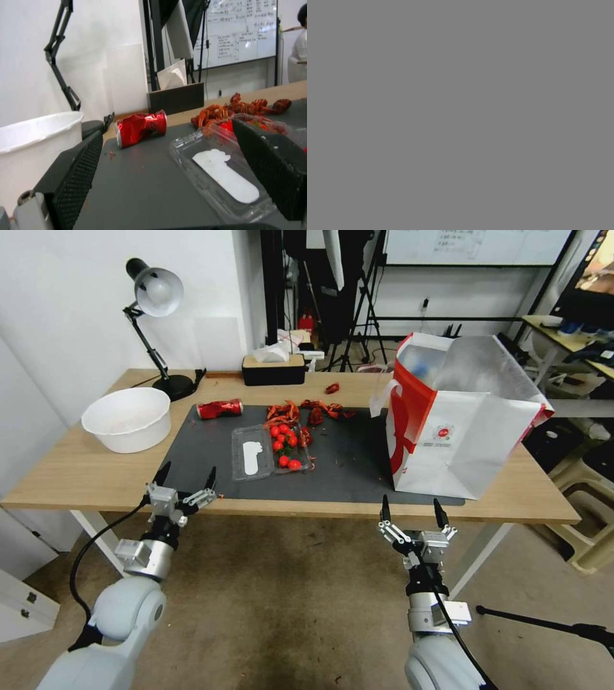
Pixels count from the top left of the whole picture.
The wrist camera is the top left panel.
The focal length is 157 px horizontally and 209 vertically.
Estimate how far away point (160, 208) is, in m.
0.218
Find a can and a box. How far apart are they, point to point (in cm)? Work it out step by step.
Can: pixel (140, 127), depth ≈ 41.1 cm
Box: pixel (221, 172), depth ≈ 25.3 cm
Offset across the image ≈ 15.2 cm
Depth offset = 41.1 − 25.3 = 15.8 cm
Straight-line distance = √(offset across the image² + depth offset²) = √(15.2² + 15.8²) = 21.9 cm
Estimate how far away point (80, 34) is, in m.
0.655
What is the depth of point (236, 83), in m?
2.826
